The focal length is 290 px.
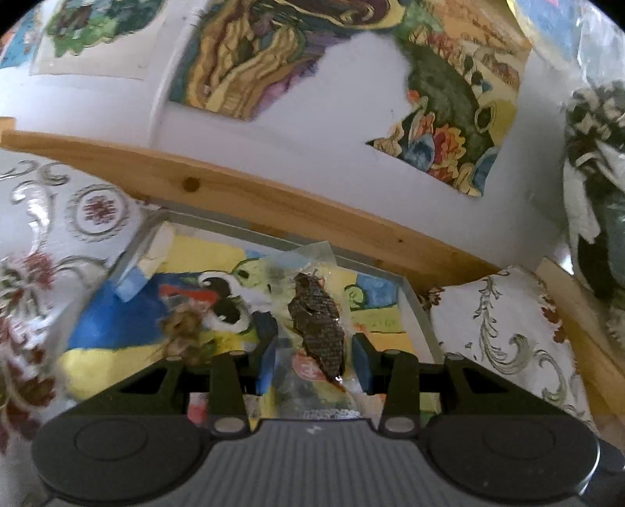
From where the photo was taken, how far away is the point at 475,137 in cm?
39.8

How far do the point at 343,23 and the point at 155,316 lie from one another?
43.4 cm

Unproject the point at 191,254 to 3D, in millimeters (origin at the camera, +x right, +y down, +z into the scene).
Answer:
(-146, -19, 320)

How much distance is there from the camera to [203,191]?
0.321 metres

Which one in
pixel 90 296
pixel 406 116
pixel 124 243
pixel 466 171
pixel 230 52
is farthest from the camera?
pixel 466 171

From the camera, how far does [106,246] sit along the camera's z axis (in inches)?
8.80

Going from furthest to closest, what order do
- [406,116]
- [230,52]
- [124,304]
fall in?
[406,116]
[230,52]
[124,304]

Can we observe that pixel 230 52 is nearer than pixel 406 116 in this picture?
Yes

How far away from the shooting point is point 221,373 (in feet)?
0.278

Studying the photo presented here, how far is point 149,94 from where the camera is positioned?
0.297 meters

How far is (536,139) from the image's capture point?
0.406 metres

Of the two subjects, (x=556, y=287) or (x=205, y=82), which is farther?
(x=556, y=287)

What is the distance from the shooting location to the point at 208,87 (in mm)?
313

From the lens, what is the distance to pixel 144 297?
0.241 metres

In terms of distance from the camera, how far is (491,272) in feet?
1.452

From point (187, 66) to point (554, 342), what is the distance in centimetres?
60.5

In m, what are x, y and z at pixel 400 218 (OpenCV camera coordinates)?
(0.138, -0.085, 0.450)

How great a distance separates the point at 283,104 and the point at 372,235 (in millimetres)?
217

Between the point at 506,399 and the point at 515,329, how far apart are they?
32.3cm

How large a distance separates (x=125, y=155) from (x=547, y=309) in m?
0.588

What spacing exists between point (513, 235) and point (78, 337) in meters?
0.698

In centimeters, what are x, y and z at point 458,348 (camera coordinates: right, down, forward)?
(17.8, 9.7, 31.9)

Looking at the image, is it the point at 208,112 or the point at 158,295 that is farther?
the point at 208,112
